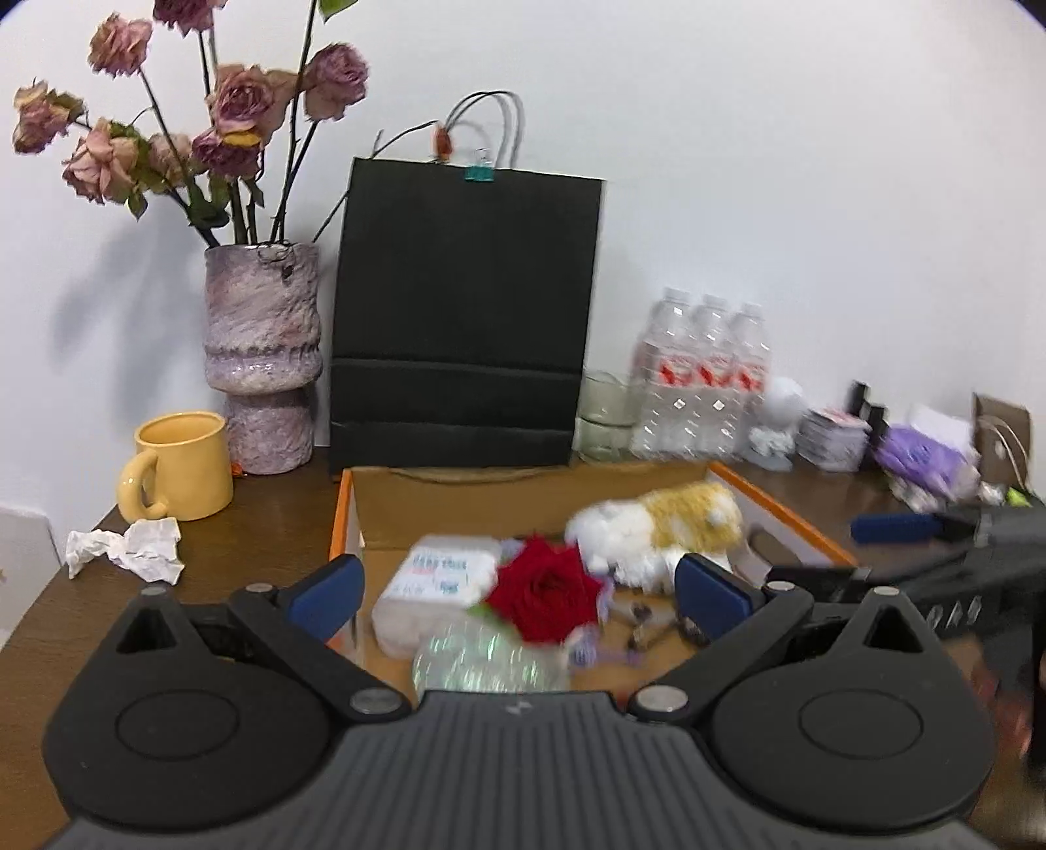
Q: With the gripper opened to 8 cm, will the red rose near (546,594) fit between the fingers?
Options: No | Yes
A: Yes
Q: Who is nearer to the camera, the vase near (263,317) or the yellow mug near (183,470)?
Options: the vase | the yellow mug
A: the yellow mug
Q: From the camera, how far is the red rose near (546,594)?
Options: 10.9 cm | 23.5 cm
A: 23.5 cm
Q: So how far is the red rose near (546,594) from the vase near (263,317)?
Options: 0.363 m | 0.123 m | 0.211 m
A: 0.363 m
